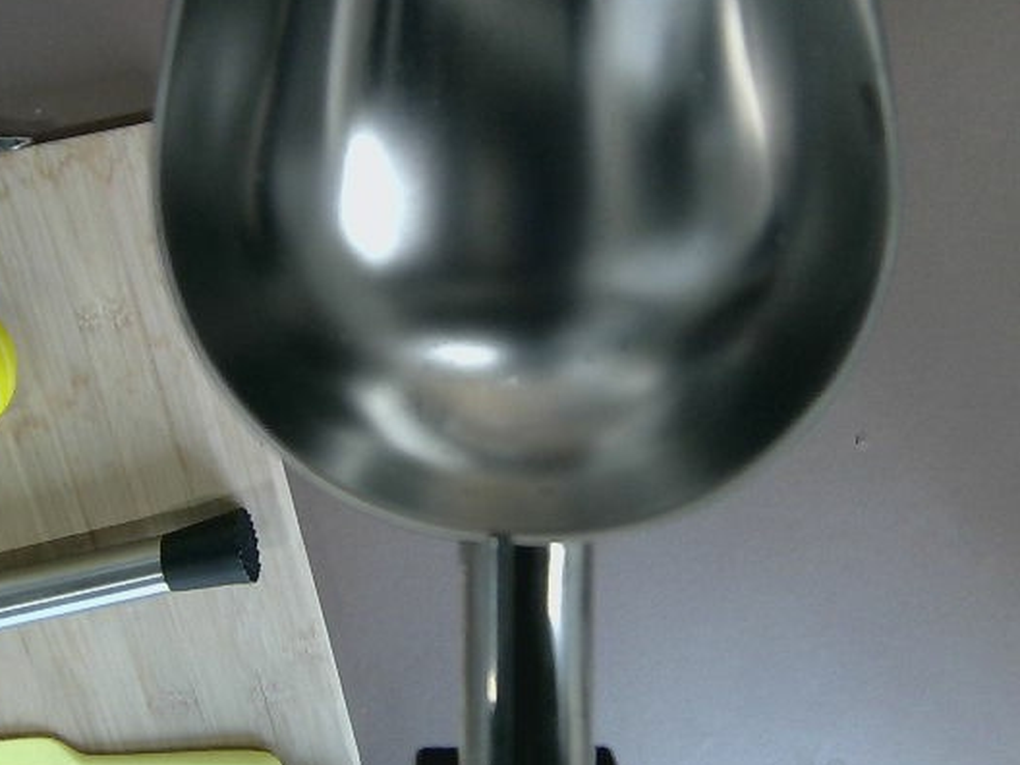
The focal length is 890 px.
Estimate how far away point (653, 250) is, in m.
0.11
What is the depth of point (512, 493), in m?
0.10
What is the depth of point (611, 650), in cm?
45.0
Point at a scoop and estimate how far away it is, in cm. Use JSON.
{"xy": [526, 176], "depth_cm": 10.8}
